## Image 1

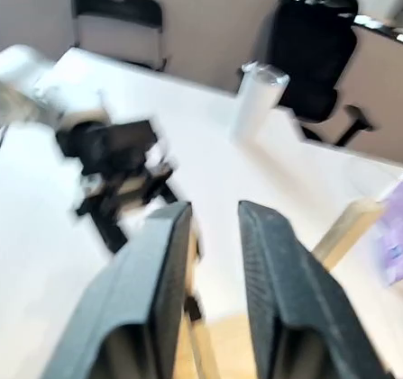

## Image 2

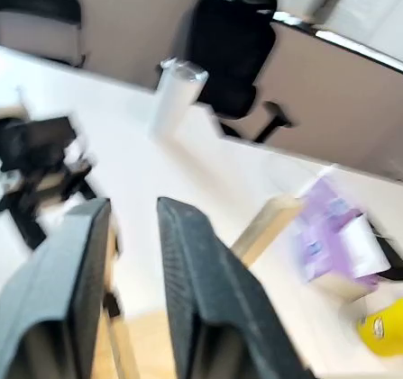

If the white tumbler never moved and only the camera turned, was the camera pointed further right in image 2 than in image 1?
Yes.
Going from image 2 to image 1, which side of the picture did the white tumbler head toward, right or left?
Right.
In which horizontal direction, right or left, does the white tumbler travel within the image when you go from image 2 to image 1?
Right.
